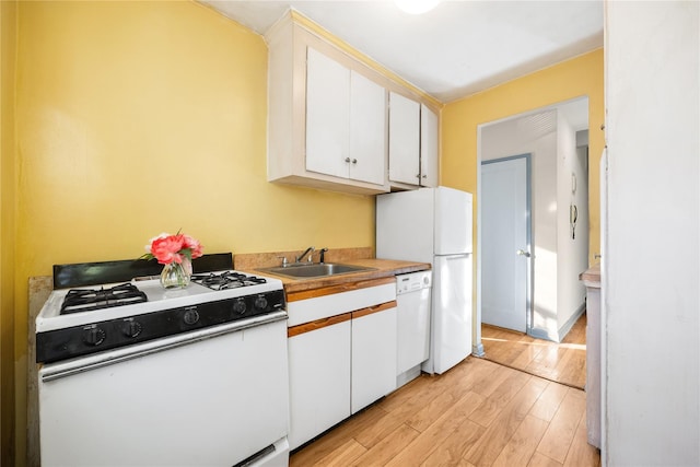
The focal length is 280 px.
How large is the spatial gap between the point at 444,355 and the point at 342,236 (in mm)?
1264

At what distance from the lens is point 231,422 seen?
3.79ft

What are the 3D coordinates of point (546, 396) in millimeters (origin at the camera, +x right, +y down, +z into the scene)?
(1367, 1134, 1952)

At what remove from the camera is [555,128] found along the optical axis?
9.87 ft

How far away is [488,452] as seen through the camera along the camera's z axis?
1.46m

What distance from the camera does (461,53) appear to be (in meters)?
2.12

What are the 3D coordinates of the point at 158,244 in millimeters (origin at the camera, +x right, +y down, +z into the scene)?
(-812, 46, 1187)

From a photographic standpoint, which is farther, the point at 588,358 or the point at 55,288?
the point at 588,358

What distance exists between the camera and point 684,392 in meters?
0.86

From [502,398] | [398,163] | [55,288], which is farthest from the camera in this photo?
[398,163]

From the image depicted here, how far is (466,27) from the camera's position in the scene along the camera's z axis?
6.11 feet

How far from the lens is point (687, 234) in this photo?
2.82 feet

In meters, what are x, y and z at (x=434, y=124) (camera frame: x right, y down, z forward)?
(0.86, -1.11, 2.84)

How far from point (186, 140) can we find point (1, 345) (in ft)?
3.85

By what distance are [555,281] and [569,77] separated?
1955mm

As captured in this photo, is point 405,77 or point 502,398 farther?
point 405,77

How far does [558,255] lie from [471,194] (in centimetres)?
124

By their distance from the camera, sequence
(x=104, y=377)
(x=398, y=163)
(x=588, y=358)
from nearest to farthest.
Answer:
1. (x=104, y=377)
2. (x=588, y=358)
3. (x=398, y=163)

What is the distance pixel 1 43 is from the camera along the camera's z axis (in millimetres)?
1045

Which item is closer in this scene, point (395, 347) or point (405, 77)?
point (395, 347)

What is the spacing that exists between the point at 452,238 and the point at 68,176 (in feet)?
7.78

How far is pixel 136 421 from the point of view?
941mm

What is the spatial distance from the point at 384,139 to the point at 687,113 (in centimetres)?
165
